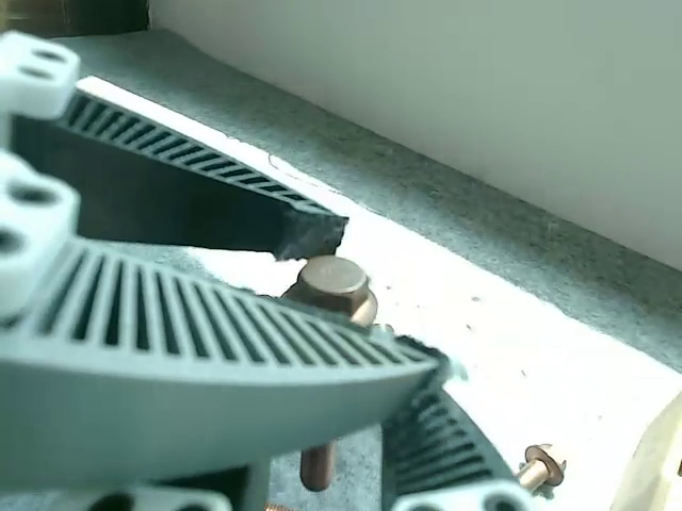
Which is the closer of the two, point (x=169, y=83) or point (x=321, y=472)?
point (x=321, y=472)
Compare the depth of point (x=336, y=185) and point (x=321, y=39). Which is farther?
Looks like point (x=321, y=39).
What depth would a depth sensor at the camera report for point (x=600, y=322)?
Approximately 13.4 inches.
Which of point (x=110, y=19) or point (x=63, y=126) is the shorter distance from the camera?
Looks like point (x=63, y=126).
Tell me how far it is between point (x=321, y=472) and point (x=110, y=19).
About 28.4 inches apart.
